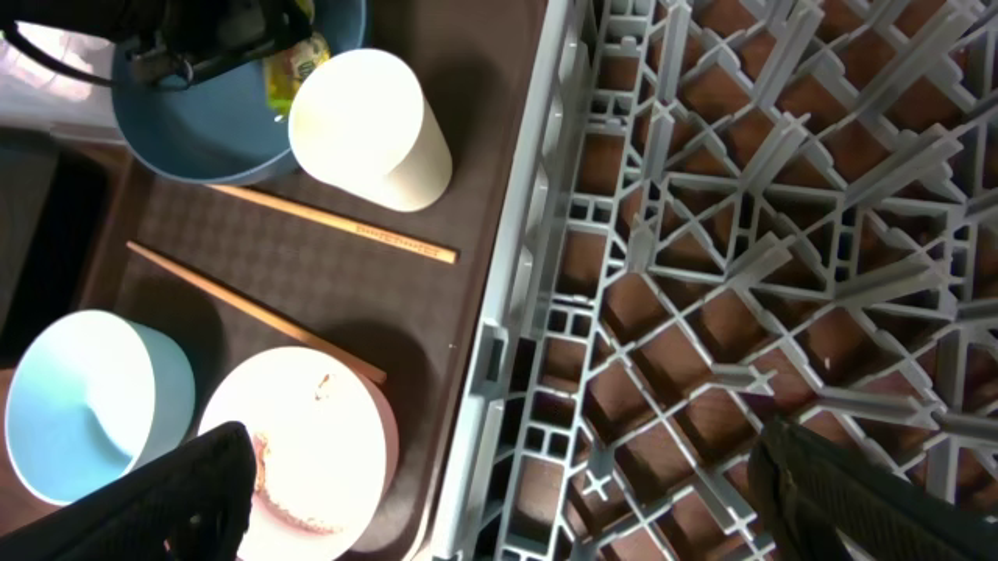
wrist-cam TCP alignment to the cup at 368,145 = Left by 7.0 cm, then up by 2.3 cm.
the cup at 368,145 along-axis offset from the gripper tips = 21.0 cm.
